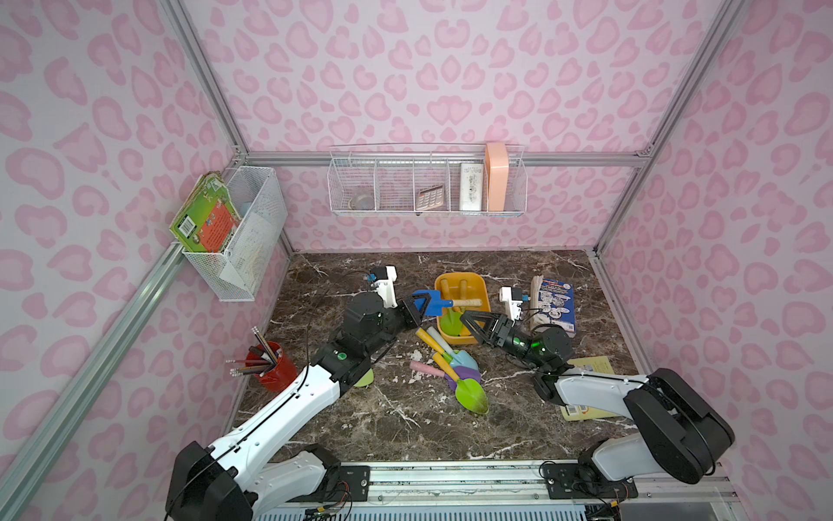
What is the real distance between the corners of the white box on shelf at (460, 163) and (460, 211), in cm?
13.8
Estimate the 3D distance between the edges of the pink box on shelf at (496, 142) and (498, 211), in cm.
18.5
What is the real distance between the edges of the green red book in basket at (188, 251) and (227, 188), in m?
0.18
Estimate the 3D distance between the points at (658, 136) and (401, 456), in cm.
111.0
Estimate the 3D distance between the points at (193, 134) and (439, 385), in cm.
89.0
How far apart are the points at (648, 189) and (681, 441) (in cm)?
83.2
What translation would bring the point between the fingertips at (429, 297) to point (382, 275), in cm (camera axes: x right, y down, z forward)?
-9.7, -4.9, -6.2
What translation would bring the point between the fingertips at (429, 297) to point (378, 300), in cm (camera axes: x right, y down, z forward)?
-9.1, -0.4, -16.7
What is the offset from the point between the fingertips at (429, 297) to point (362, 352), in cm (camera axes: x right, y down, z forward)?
-11.9, 8.7, -16.6
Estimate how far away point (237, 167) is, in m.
0.90
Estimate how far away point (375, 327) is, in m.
0.57
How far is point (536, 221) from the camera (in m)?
1.19
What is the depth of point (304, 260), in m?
1.22
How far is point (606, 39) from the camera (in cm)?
77.0
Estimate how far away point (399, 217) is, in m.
1.17
